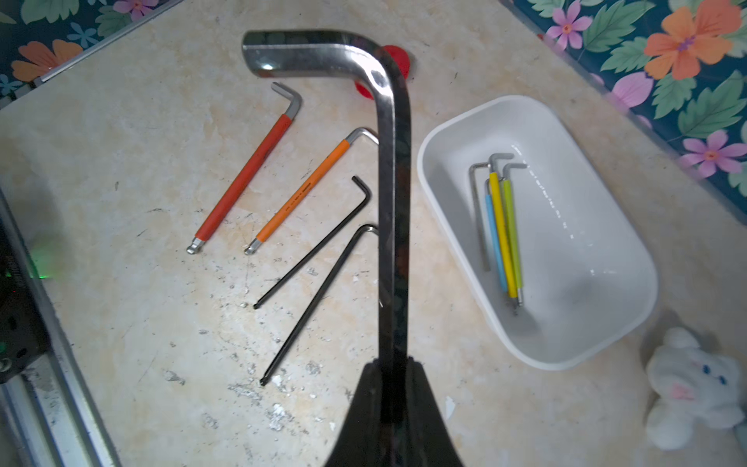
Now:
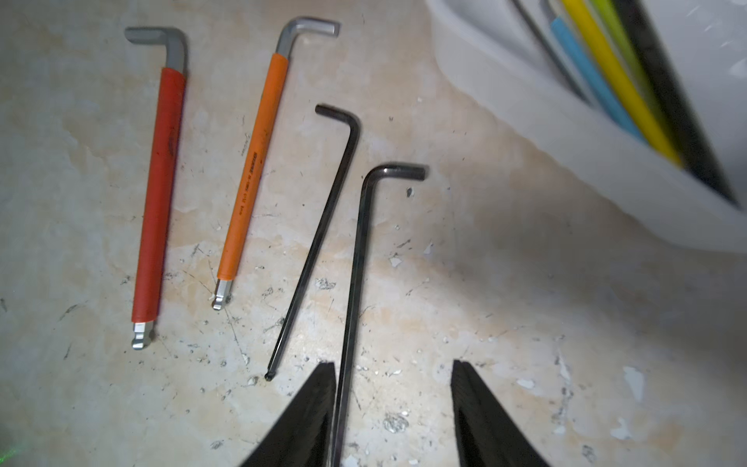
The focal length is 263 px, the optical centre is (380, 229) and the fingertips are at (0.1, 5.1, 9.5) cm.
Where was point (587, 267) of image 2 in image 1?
[451, 333]
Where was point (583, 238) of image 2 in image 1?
[456, 316]
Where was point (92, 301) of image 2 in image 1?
[172, 212]
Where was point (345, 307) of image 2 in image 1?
[317, 289]
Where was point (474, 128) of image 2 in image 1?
[427, 230]
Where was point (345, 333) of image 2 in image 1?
[309, 304]
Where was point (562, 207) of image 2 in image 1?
[453, 295]
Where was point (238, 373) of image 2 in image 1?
[238, 296]
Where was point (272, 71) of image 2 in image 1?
[340, 146]
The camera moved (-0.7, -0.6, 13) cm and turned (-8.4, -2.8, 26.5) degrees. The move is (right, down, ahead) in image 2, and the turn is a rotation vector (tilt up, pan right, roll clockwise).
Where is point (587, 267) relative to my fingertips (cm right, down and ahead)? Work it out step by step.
Match in image 1: (451, 333)
Lens distortion: small
Without the rotation = (451, 333) rotated by (8.4, 2.8, -26.5) degrees = (492, 249)
Disparity in x = 492 - 587 = -95 px
Pixels from centre = 492 - 380 = 112 px
Depth = (focal length * move right - pixels from centre * move ahead) / disparity = (263 * (-0.7) - 112 * 13) / (-95) = (-184.1 - 1456) / (-95) = -1640.1 / (-95) = 17.3 cm
Right of the camera = (x - centre x) * depth / focal length = (587 - 380) * 17.3 / 263 = 13.6 cm
Down from the camera = (y - centre y) * depth / focal length = (267 - 229) * 17.3 / 263 = 2.5 cm
From the fingertips = (right, down, depth) - fingertips = (13.6, 2.5, 17.3) - (0.1, 5.1, 9.5) = (13.5, -2.6, 7.8) cm
If I closed now, would that point be between the fingertips? no
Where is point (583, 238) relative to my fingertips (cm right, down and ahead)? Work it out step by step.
Match in image 1: (456, 316)
Lens distortion: small
Without the rotation = (456, 316) rotated by (8.4, 2.8, -26.5) degrees = (490, 232)
Disparity in x = 490 - 583 = -93 px
Pixels from centre = 490 - 380 = 110 px
Depth = (focal length * move right - pixels from centre * move ahead) / disparity = (263 * (-0.7) - 110 * 13) / (-93) = (-184.1 - 1430) / (-93) = -1614.1 / (-93) = 17.4 cm
Right of the camera = (x - centre x) * depth / focal length = (583 - 380) * 17.4 / 263 = 13.4 cm
Down from the camera = (y - centre y) * depth / focal length = (238 - 229) * 17.4 / 263 = 0.6 cm
From the fingertips = (right, down, depth) - fingertips = (13.4, 0.6, 17.4) - (0.1, 5.1, 9.5) = (13.3, -4.5, 7.9) cm
If I closed now, would that point be between the fingertips? no
